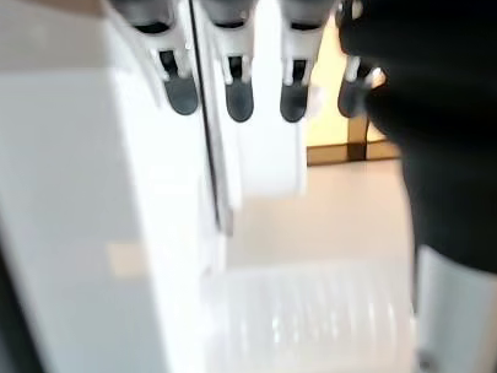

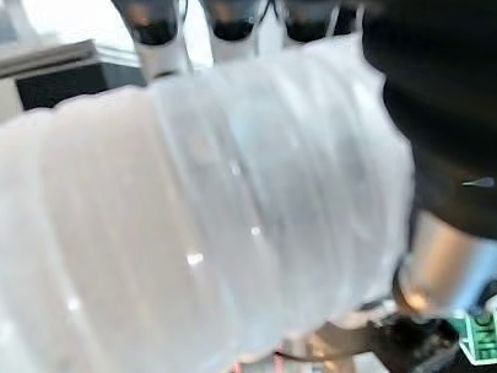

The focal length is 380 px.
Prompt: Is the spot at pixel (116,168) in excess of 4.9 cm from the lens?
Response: Yes

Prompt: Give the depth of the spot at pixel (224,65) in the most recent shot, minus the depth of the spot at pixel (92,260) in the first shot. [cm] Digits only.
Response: -2.8

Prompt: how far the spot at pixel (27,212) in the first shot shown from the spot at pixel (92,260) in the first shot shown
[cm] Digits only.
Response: 2.4

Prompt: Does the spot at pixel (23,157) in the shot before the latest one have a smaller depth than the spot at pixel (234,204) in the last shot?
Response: No

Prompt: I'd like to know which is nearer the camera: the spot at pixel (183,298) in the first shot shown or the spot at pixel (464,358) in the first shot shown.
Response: spot at pixel (464,358) in the first shot shown

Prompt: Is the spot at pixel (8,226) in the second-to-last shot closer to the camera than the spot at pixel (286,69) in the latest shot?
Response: No

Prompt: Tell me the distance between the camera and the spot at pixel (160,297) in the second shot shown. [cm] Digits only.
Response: 8.5

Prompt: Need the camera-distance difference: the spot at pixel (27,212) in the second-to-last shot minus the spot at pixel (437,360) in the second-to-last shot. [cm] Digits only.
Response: 4.8

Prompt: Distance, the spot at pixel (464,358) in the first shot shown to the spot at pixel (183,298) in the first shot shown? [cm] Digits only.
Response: 14.0

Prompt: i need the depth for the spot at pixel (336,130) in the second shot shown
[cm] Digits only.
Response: 9.7

